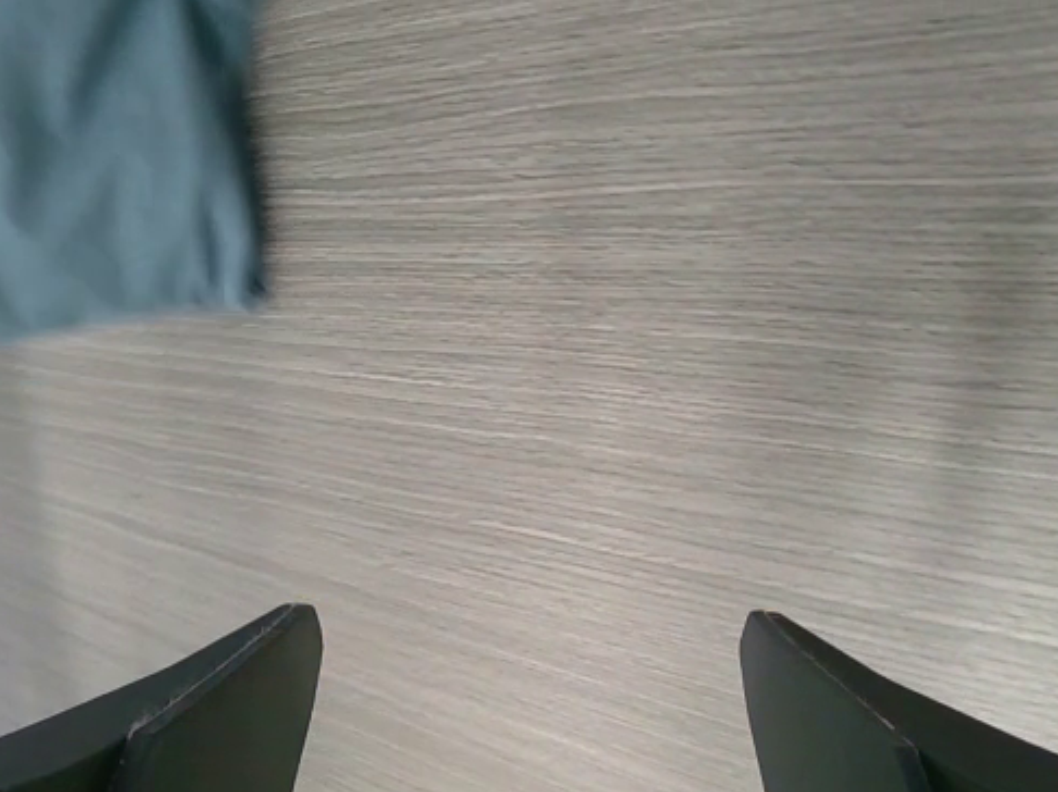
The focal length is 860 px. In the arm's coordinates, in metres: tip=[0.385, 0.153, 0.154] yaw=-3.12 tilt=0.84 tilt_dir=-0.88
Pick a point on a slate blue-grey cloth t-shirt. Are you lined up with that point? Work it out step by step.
Slate blue-grey cloth t-shirt: at (46, 151)
Where the gripper would land if lowered straight down: (789, 488)
Offset right in the image ≈ -0.362 m
Offset up in the image ≈ 0.125 m
Image right, in the arm's axes = (cos(yaw), sin(yaw)) = (cos(-3.12), sin(-3.12)) = (-1.000, -0.022)
Image up, in the arm's axes = (-sin(yaw), cos(yaw)) = (0.022, -1.000)
Move = offset right × image right + offset up × image up = -0.362 × (-1.000, -0.022) + 0.125 × (0.022, -1.000) = (0.365, -0.117) m
Target = tip + move = (0.385, 0.153) + (0.365, -0.117) = (0.750, 0.036) m
Distance to move = √(0.365² + (-0.117)²) = 0.383 m
Lined up (within 0.02 m)? 0.383 ≥ 0.02, so no
